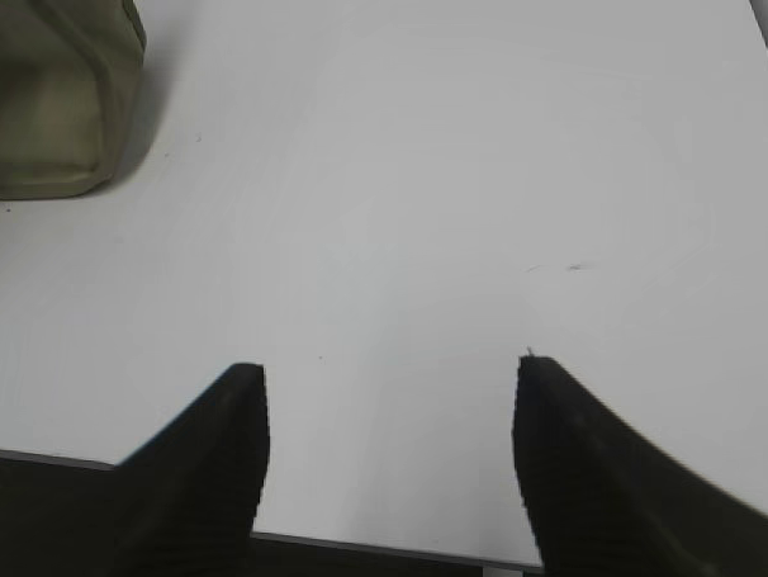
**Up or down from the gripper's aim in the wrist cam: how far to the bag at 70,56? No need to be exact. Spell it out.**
up: forty-two millimetres

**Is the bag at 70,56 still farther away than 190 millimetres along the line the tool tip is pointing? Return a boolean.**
true

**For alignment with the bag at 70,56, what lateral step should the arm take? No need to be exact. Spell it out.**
left: one hundred eighty-one millimetres

